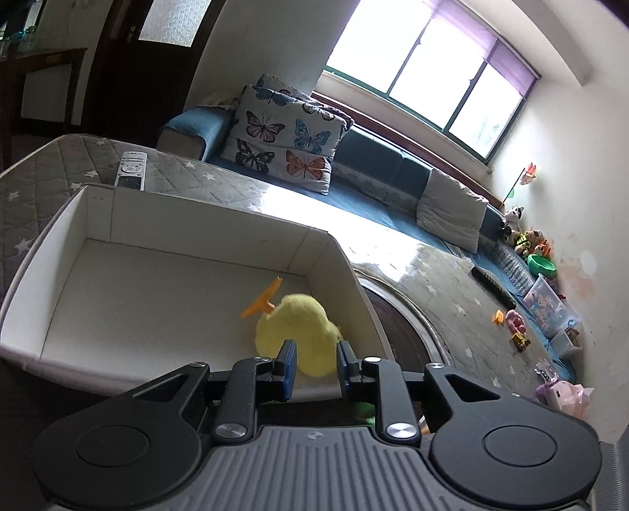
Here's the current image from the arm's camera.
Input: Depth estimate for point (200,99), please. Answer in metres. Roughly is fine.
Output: 1.53
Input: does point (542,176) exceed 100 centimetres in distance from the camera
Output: yes
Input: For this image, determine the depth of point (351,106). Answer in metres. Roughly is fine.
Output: 2.15
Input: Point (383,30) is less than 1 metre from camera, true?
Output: no
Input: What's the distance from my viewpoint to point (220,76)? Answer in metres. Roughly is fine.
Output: 1.45
